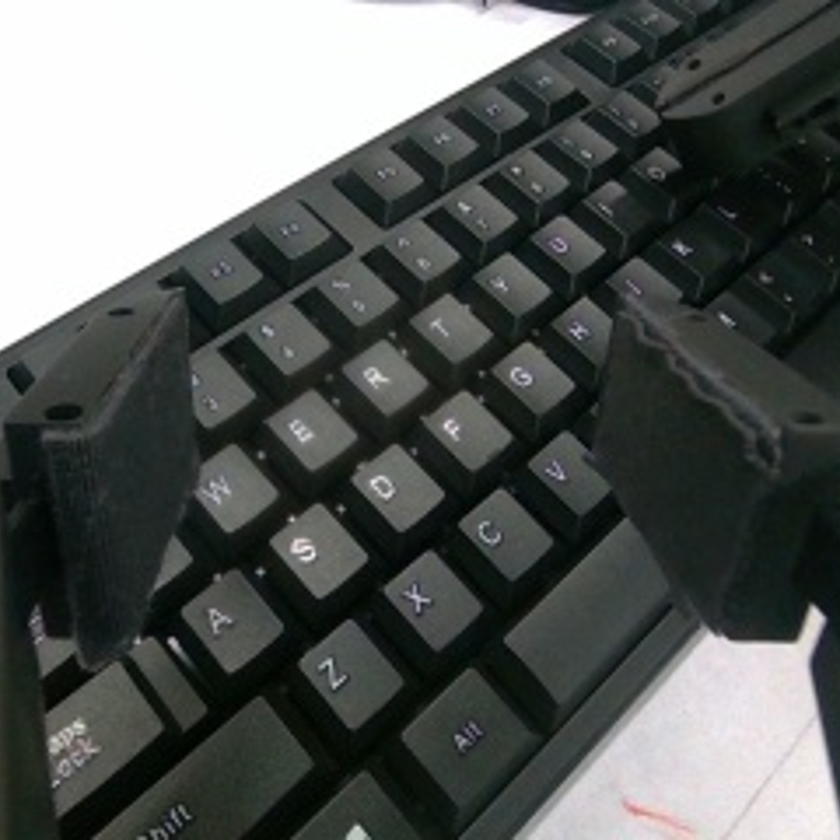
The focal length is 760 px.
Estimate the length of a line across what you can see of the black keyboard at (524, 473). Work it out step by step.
Actual size: about 13.1 cm
Endpoints: (344, 158), (645, 683)
Size in pixels = sqrt((645 - 344)^2 + (683 - 158)^2) = 605 px
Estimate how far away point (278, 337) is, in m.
0.153
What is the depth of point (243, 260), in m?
0.161
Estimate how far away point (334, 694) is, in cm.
12.2
